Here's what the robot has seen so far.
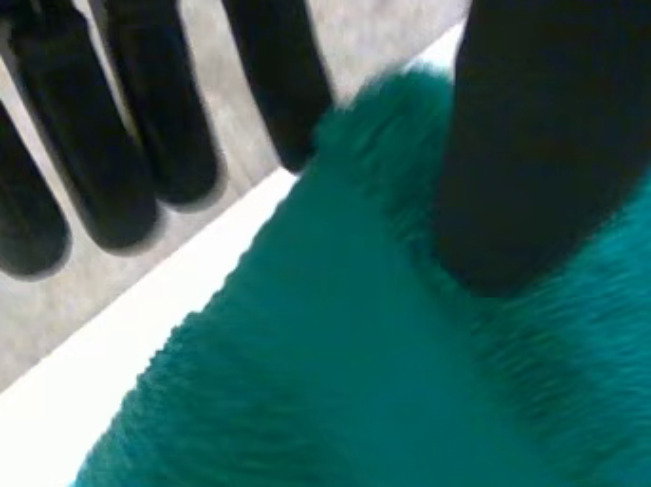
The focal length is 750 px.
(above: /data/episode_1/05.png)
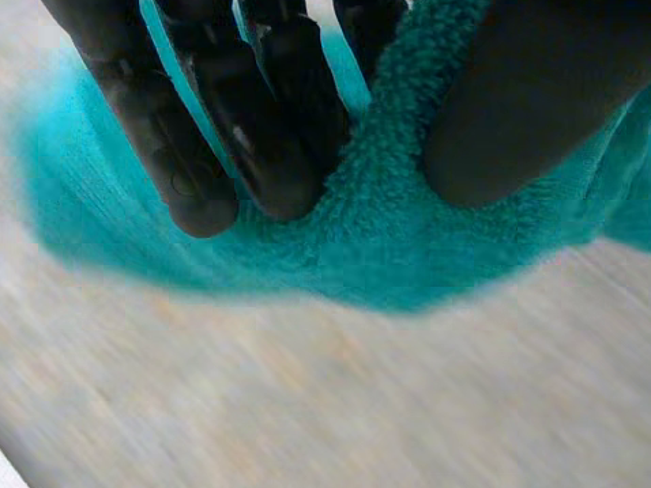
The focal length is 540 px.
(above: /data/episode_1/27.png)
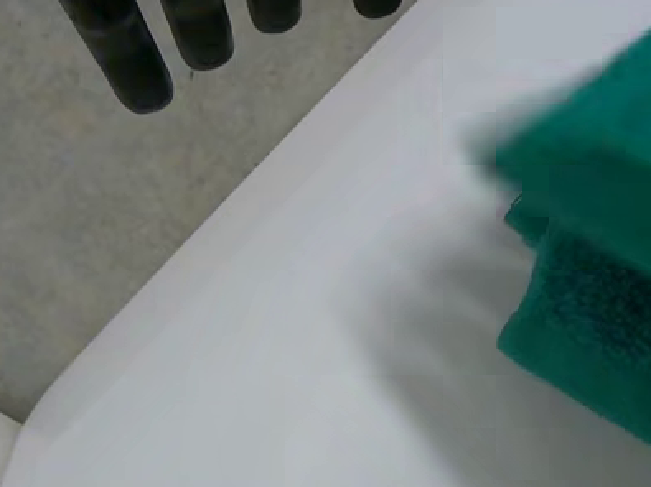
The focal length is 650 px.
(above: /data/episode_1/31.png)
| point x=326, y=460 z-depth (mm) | 232 |
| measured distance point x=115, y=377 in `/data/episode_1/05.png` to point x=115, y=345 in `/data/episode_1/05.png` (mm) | 52 |
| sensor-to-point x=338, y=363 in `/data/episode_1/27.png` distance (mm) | 550 |
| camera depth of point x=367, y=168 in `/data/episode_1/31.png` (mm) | 392 |
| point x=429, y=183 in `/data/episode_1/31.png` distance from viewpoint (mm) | 315 |
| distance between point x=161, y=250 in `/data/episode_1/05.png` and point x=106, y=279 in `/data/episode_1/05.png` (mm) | 54 |
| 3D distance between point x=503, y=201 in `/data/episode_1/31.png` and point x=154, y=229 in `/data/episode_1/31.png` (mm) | 442 |
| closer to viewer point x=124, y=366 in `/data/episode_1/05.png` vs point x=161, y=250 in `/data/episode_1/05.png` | point x=124, y=366 in `/data/episode_1/05.png` |
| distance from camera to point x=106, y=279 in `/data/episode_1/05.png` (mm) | 627 |
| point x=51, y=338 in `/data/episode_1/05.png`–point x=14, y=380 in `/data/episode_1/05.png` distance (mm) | 47 |
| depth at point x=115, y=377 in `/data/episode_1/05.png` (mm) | 497 |
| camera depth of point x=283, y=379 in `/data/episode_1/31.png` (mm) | 294 |
